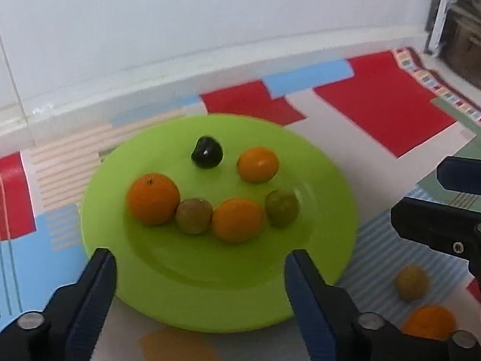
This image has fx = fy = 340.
Q1. If the arms must not cross, with one working from the image's left and the other from its right, which object goes to the right arm, the yellow fruit located at column 412, row 282 or the brown fruit located at column 194, row 216?
A1. The yellow fruit.

Q2. Which half of the photo, right or left, would you crop off to keep the yellow fruit located at column 412, row 282?
A2. Left.

